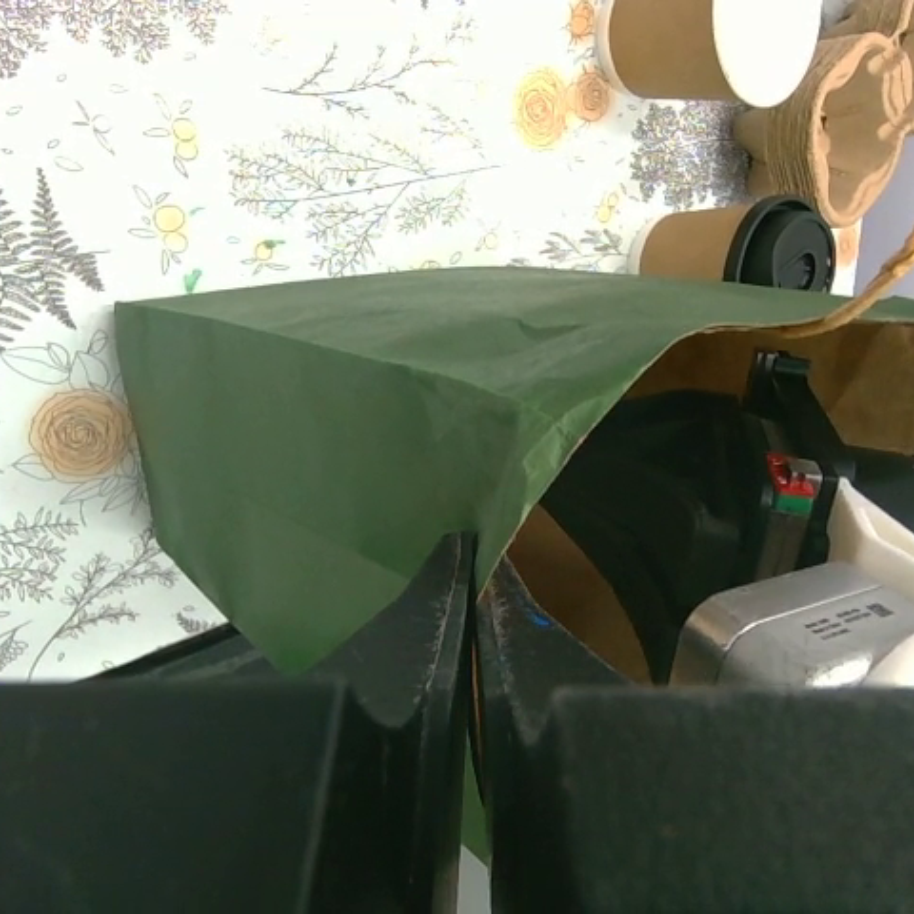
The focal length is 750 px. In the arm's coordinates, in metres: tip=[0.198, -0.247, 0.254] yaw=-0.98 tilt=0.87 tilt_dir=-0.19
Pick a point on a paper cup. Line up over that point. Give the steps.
Paper cup: at (665, 48)
Where the gripper would land: (356, 496)
Error right in the image ≈ 0.264 m
Error up in the image ≈ 0.154 m
Image right, in the arm's axes = (cos(yaw), sin(yaw)) = (cos(-0.98), sin(-0.98)) = (0.557, -0.830)
Image up, in the arm's axes = (-sin(yaw), cos(yaw)) = (0.830, 0.557)
Move = error right × image right + error up × image up = 0.264 × (0.557, -0.830) + 0.154 × (0.830, 0.557) = (0.275, -0.133) m
New position = tip + move = (0.198, -0.247) + (0.275, -0.133) = (0.473, -0.380) m
Length of the move = √(0.275² + (-0.133)²) = 0.305 m
Already lined up (within 0.02 m)? 0.305 ≥ 0.02, so no
